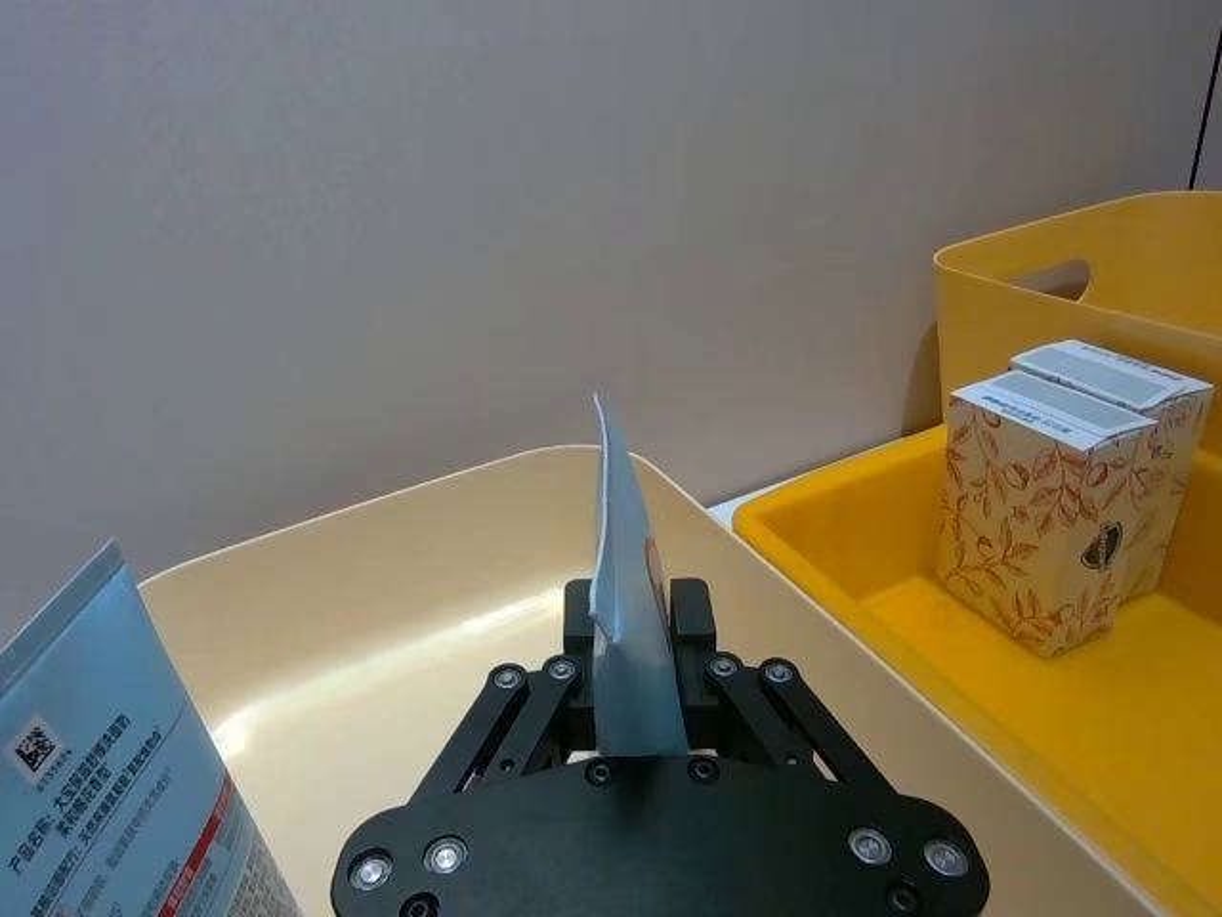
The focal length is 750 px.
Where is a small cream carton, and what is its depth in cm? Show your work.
Location: (1033, 543)
Endpoints: (1014, 638), (1056, 385)
Size in pixels = √((1056 - 1014)² + (638 - 385)²) = 256 px
Physical size ≈ 10.5 cm
Distance = focal length × physical size / size in pixels = 750 × 10.5 / 256 = 30.8 cm
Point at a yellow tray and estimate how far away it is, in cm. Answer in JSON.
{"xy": [1110, 726], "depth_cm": 27.2}
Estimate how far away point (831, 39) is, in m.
0.363
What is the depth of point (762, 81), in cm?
35.9
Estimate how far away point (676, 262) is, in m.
0.379
